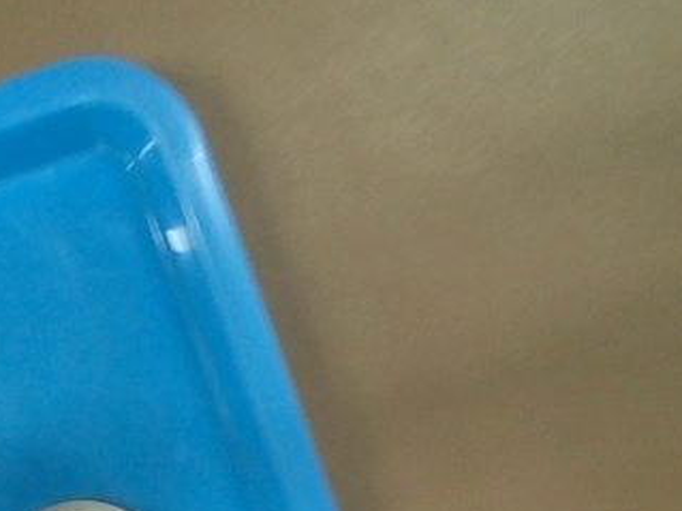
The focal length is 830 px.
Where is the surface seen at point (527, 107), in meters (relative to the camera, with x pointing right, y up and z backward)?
(0.065, 0.052, -0.314)

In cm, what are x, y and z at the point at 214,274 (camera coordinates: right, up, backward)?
(-4.0, -0.6, -26.1)

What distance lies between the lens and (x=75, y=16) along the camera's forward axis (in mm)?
287

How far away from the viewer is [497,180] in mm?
311

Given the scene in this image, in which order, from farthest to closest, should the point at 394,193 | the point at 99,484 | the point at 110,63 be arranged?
1. the point at 394,193
2. the point at 99,484
3. the point at 110,63

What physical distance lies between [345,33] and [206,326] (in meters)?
0.115

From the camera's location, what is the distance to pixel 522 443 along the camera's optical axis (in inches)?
12.23

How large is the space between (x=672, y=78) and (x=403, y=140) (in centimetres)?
10.2

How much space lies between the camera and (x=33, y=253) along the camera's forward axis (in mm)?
279

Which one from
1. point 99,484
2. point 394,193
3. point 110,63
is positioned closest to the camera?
point 110,63

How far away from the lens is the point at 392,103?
305mm

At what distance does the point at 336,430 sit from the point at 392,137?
0.107 meters

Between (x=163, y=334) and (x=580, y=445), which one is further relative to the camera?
(x=580, y=445)

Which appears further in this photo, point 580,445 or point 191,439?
point 580,445

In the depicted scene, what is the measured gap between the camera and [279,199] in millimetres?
297

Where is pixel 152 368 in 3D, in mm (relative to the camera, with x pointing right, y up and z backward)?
(-67, -40, -285)

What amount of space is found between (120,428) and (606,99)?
21.1 cm

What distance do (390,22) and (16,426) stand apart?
195mm

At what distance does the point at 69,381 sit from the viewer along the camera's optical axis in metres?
0.280

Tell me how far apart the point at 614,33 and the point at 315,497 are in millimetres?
197

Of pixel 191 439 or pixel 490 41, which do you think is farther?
pixel 490 41

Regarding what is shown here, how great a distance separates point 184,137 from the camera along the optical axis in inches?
10.25

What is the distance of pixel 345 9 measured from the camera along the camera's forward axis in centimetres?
30.3
